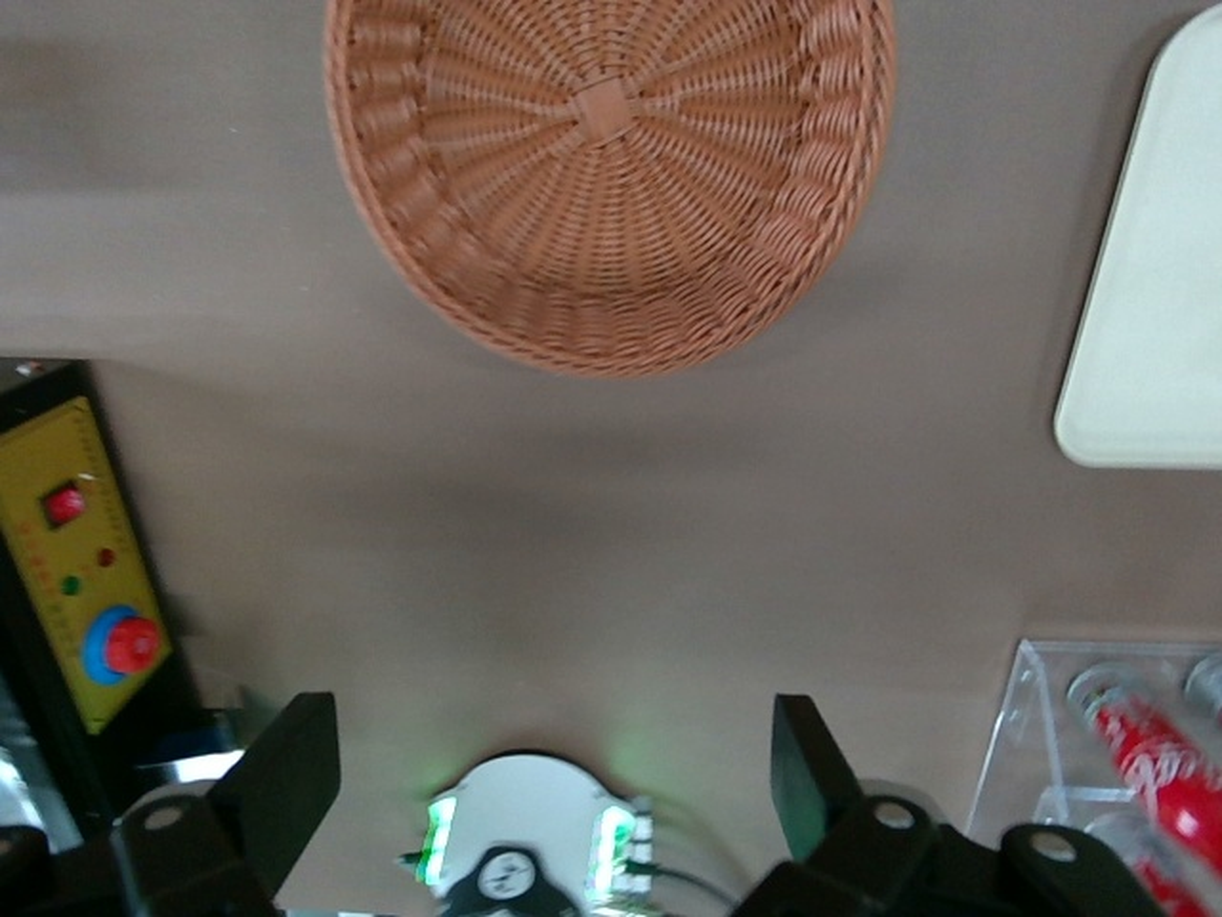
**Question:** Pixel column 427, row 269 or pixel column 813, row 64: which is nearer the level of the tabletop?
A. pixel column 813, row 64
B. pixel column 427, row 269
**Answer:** A.

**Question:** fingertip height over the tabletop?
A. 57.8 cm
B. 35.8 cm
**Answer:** B.

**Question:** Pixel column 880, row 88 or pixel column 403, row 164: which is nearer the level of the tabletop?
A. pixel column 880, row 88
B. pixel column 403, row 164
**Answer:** B.

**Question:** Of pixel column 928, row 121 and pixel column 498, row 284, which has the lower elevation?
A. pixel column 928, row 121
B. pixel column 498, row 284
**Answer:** A.

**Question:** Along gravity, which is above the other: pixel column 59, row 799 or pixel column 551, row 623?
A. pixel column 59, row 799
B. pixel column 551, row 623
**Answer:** A.

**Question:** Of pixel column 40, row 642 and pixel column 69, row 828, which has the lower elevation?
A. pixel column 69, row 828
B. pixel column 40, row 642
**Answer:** B.

